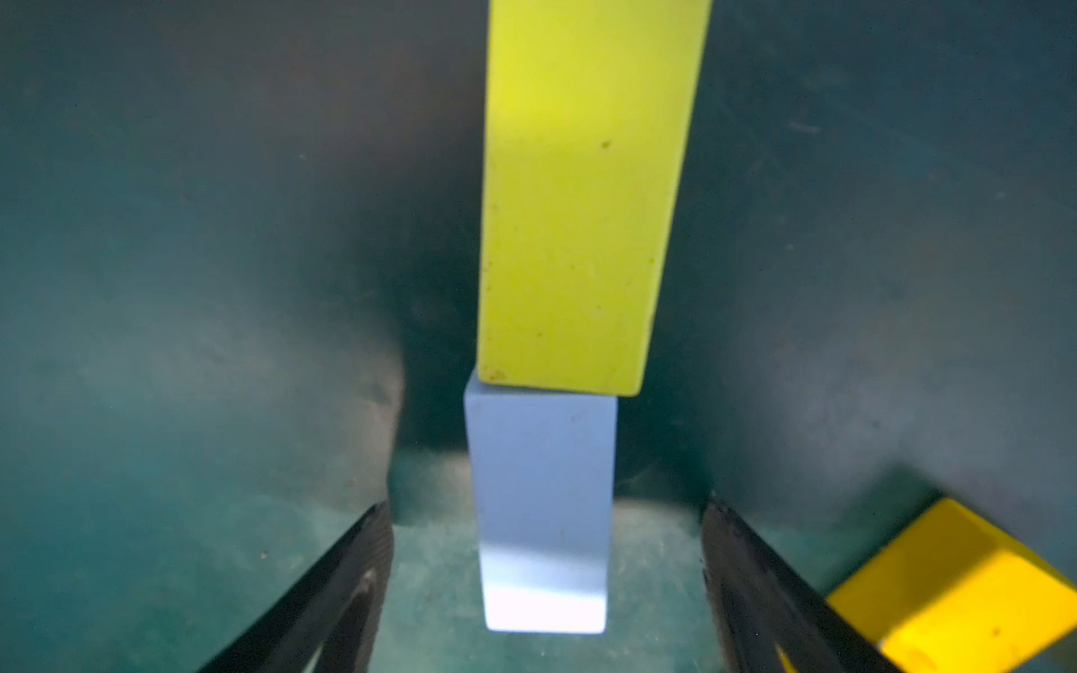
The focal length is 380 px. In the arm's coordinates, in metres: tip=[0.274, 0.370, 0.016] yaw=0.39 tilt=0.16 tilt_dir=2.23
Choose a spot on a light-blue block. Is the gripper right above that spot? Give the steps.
Light-blue block: pixel (542, 511)
Where the gripper would land: (539, 537)
Offset right in the image ≈ 0.001 m
Offset up in the image ≈ 0.019 m
Image right, in the arm's axes = (cos(yaw), sin(yaw)) = (cos(0.39), sin(0.39)) = (0.925, 0.380)
Image up, in the arm's axes = (-sin(yaw), cos(yaw)) = (-0.380, 0.925)
Move = offset right · image right + offset up · image up = 0.001 · (0.925, 0.380) + 0.019 · (-0.380, 0.925) = (-0.006, 0.018) m
Target = tip + move = (0.274, 0.370) + (-0.006, 0.018) = (0.268, 0.388) m
Length of the move = √((-0.006)² + 0.018²) = 0.019 m
Lined up (within 0.02 m)? 0.019 < 0.02, so yes
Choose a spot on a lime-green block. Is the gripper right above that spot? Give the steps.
Lime-green block: pixel (576, 203)
Where the gripper would land: (539, 537)
Offset right in the image ≈ 0.006 m
Offset up in the image ≈ 0.075 m
Image right, in the arm's axes = (cos(yaw), sin(yaw)) = (cos(0.39), sin(0.39)) = (0.925, 0.380)
Image up, in the arm's axes = (-sin(yaw), cos(yaw)) = (-0.380, 0.925)
Move = offset right · image right + offset up · image up = 0.006 · (0.925, 0.380) + 0.075 · (-0.380, 0.925) = (-0.023, 0.072) m
Target = tip + move = (0.274, 0.370) + (-0.023, 0.072) = (0.251, 0.442) m
Length of the move = √((-0.023)² + 0.072²) = 0.076 m
Lined up (within 0.02 m)? 0.076 ≥ 0.02, so no
